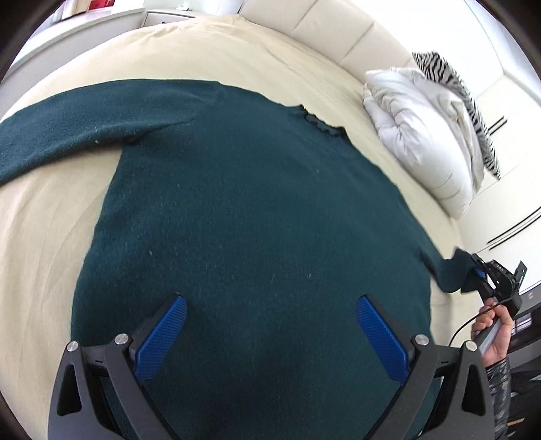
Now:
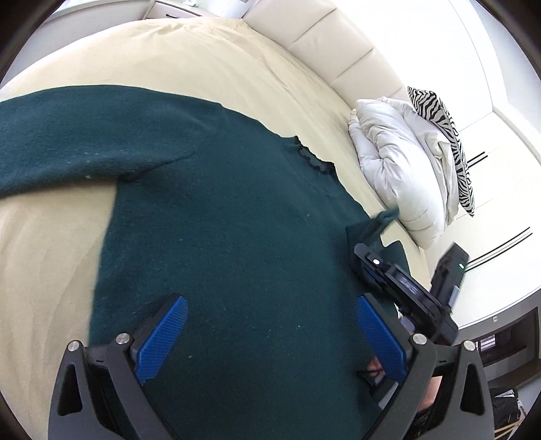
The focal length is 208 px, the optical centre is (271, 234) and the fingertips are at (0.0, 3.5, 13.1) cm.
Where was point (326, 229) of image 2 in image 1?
[340, 187]
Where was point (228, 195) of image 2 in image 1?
[227, 150]
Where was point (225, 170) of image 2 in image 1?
[224, 130]
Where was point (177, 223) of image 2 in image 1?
[174, 172]
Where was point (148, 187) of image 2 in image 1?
[149, 146]
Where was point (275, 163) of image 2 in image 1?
[278, 126]
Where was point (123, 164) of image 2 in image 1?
[126, 129]
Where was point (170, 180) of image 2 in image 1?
[169, 138]
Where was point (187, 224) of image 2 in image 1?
[185, 172]
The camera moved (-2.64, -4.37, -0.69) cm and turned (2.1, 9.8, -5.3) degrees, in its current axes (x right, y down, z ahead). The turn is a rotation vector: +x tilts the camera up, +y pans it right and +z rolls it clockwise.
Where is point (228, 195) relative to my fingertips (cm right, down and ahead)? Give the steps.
Match in image 1: (227, 150)
Lens distortion: too large to triangulate
Estimated depth ≈ 18.4 cm
Right of the camera ≈ -3.9 cm
Down from the camera ≈ -3.6 cm
From the fingertips = (right, down, depth) − fingertips = (-3.9, -3.6, 18.4) − (0.0, 3.5, 13.1) = (-3.9, -7.1, 5.3) cm
Would closing now pinch that exact spot? no
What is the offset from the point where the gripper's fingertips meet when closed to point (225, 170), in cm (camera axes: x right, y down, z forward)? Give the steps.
Match in image 1: (224, 130)
Lens distortion: too large to triangulate
Estimated depth ≈ 19.3 cm
Right of the camera ≈ -4.5 cm
Down from the camera ≈ -6.3 cm
From the fingertips = (right, down, depth) − fingertips = (-4.5, -6.3, 19.3) − (0.0, 3.5, 13.1) = (-4.5, -9.8, 6.2) cm
Would closing now pinch that exact spot? no
